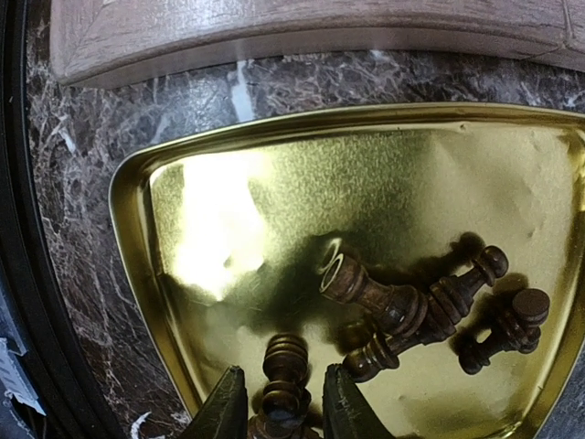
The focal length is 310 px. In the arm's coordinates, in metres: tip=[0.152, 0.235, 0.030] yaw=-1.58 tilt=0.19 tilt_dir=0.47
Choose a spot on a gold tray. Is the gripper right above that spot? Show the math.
Gold tray: at (228, 215)
Going straight down, the gripper lands at: (285, 379)
Gap right in the picture ~ -0.018 m
Gap up in the picture ~ 0.051 m
Picture right, in the arm's axes = (cos(yaw), sin(yaw)) = (cos(-1.58), sin(-1.58)) = (-0.009, -1.000)
Picture up, in the arm's axes = (-sin(yaw), cos(yaw)) = (1.000, -0.009)
Move = gap right * picture right + gap up * picture up = -0.018 * (-0.009, -1.000) + 0.051 * (1.000, -0.009) = (0.051, 0.018) m
New position = tip + move = (0.152, 0.235) + (0.051, 0.018) = (0.203, 0.253) m
Length of the move = sqrt(0.051**2 + 0.018**2) = 0.054 m
Lined up (within 0.02 m)? 0.054 >= 0.02, so no
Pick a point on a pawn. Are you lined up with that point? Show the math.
Pawn: at (515, 328)
Going straight down, the gripper lands at: (285, 379)
Gap right in the picture ~ 0.084 m
Gap up in the picture ~ 0.013 m
Picture right, in the arm's axes = (cos(yaw), sin(yaw)) = (cos(-1.58), sin(-1.58)) = (-0.009, -1.000)
Picture up, in the arm's axes = (-sin(yaw), cos(yaw)) = (1.000, -0.009)
Move = gap right * picture right + gap up * picture up = 0.084 * (-0.009, -1.000) + 0.013 * (1.000, -0.009) = (0.012, -0.084) m
New position = tip + move = (0.152, 0.235) + (0.012, -0.084) = (0.164, 0.151) m
Length of the move = sqrt(0.012**2 + (-0.084)**2) = 0.085 m
Lined up (within 0.02 m)? 0.085 >= 0.02, so no
